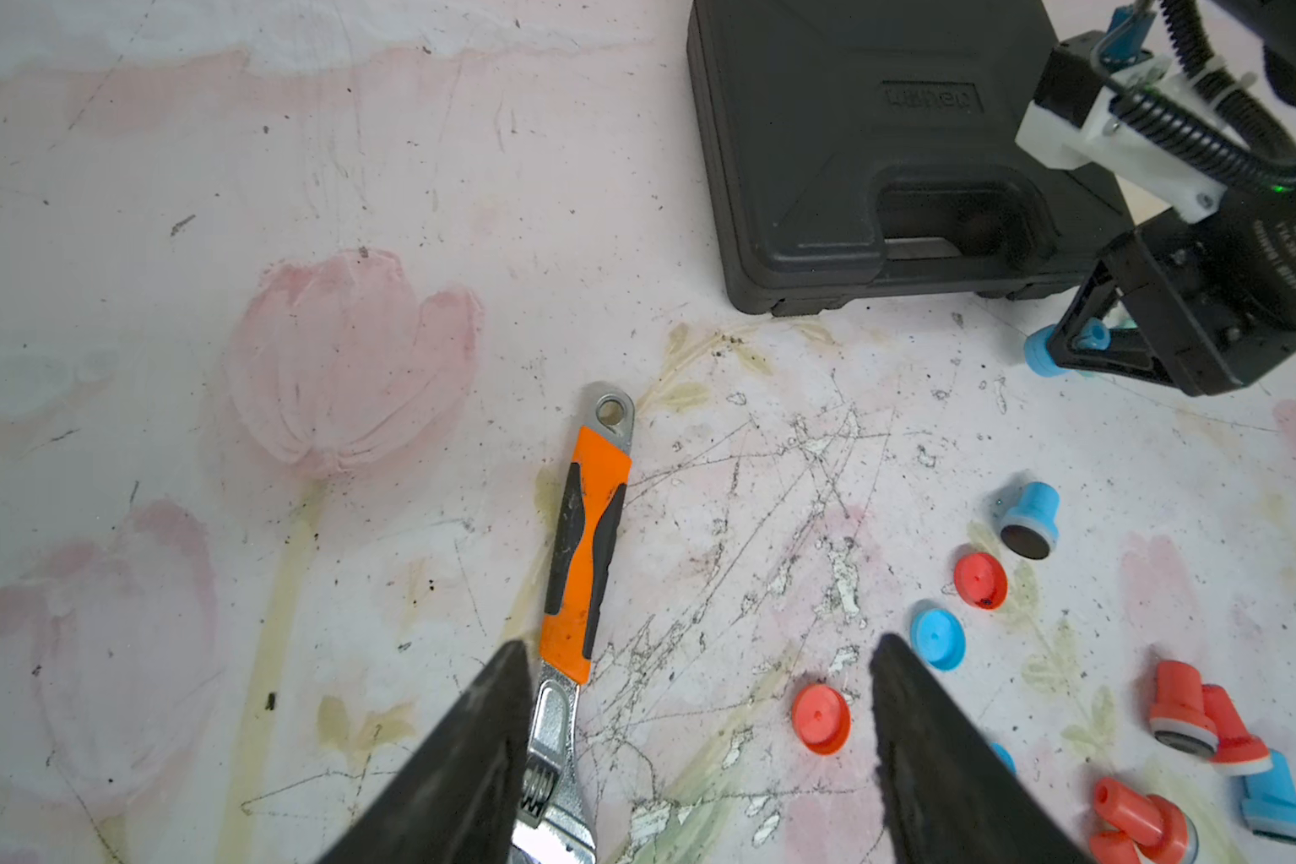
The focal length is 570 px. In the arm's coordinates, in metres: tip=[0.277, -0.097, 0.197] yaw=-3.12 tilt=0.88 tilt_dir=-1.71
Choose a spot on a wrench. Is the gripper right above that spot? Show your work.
Wrench: at (585, 549)
Spot straight below the gripper: (625, 629)
Offset right in the image ≈ -0.020 m
Offset up in the image ≈ 0.031 m
Image right, in the arm's axes = (cos(yaw), sin(yaw)) = (cos(-3.12), sin(-3.12)) = (-1.000, -0.022)
Image up, in the arm's axes = (-sin(yaw), cos(yaw)) = (0.022, -1.000)
Move = offset right × image right + offset up × image up = -0.020 × (-1.000, -0.022) + 0.031 × (0.022, -1.000) = (0.021, -0.031) m
Target = tip + move = (0.277, -0.097) + (0.021, -0.031) = (0.298, -0.128) m
Distance to move = √(0.021² + (-0.031)²) = 0.037 m
Lined up (within 0.02 m)? 0.037 ≥ 0.02, so no
